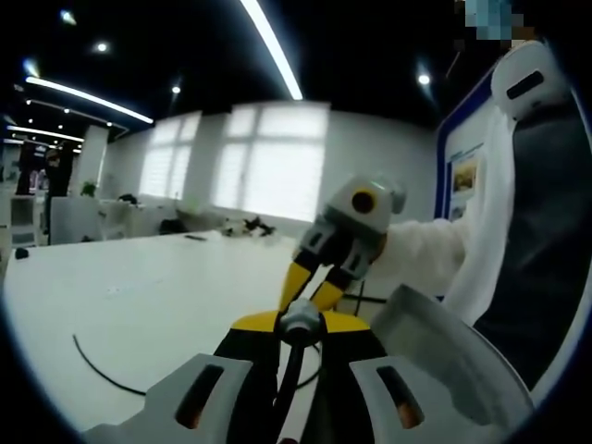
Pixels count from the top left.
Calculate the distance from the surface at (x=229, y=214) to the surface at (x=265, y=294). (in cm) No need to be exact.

approx 215 centimetres

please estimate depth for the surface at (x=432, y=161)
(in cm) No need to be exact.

Close to 210 centimetres.

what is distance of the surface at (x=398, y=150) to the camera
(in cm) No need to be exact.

The surface at (x=398, y=150) sits about 219 centimetres away.

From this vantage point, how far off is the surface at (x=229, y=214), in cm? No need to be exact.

Its depth is about 261 centimetres.

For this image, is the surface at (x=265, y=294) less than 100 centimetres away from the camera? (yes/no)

yes

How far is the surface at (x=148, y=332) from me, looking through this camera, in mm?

That's 287 millimetres.

